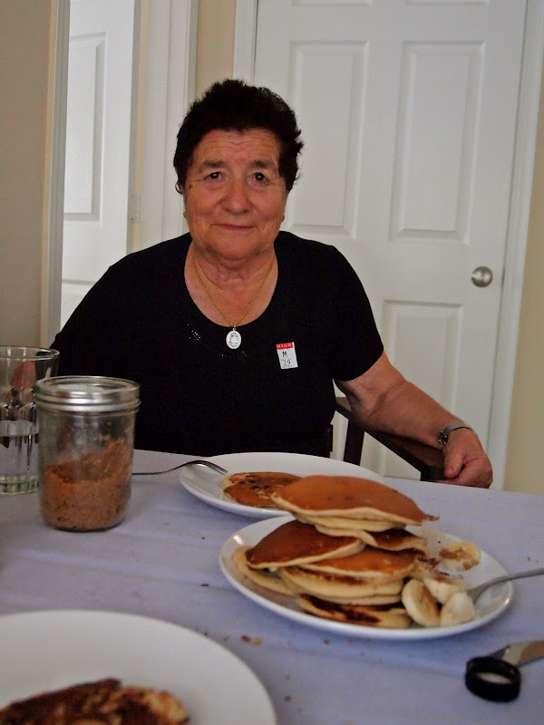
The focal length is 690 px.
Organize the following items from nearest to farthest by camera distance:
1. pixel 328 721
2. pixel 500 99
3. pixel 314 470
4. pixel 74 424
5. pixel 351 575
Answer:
1. pixel 328 721
2. pixel 351 575
3. pixel 74 424
4. pixel 314 470
5. pixel 500 99

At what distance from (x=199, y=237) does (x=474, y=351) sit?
1.56 metres

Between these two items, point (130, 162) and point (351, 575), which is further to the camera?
point (130, 162)

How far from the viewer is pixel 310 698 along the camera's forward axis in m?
0.53

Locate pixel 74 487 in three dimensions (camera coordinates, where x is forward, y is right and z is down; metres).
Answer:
(0.82, -0.23, 0.15)

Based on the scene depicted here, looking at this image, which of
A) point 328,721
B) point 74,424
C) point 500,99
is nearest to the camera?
point 328,721

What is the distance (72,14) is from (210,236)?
200cm

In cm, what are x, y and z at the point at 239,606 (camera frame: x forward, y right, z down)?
(68, -3, 24)

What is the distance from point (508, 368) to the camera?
2.74m

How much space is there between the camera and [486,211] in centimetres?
272

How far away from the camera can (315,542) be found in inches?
25.1

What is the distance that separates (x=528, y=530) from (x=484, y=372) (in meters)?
1.90

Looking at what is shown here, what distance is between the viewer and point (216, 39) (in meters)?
2.88

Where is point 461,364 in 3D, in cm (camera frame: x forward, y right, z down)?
(279, 76, 1)

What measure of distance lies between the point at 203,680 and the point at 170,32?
9.27ft

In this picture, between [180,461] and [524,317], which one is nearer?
[180,461]

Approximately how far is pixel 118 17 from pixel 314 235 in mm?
1198

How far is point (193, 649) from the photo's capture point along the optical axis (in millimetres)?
523

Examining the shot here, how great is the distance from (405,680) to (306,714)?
0.10 meters

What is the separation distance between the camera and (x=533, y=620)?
69 centimetres

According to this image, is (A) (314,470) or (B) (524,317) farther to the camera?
(B) (524,317)

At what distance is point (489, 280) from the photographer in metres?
2.74

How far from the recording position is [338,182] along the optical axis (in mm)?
2844
